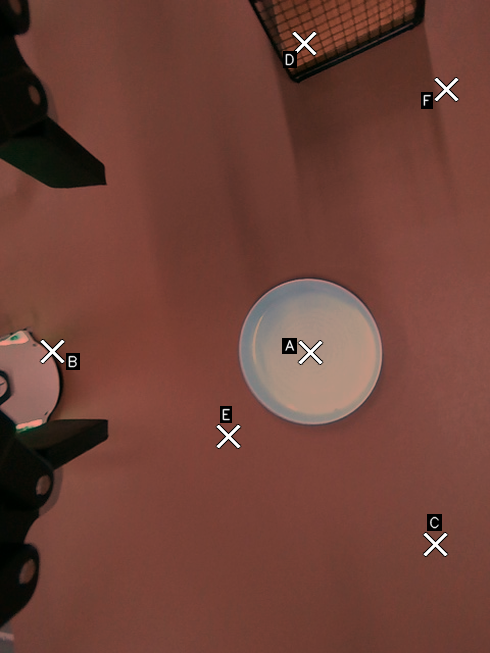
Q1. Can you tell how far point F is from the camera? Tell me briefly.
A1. Close to 17.4 inches.

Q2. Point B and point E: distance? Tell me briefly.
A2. Around 14.6 inches, point to point.

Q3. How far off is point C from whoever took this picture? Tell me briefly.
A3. Maybe 18.5 inches.

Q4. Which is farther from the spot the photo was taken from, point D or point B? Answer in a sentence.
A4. Point B is farther.

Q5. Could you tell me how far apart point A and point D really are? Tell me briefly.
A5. Approximately 14.4 inches.

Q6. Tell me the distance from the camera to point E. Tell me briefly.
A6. Maybe 22.7 inches.

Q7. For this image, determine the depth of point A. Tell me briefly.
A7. Roughly 20.4 inches from the viewpoint.

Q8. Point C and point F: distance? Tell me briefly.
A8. Around 20.9 inches, point to point.

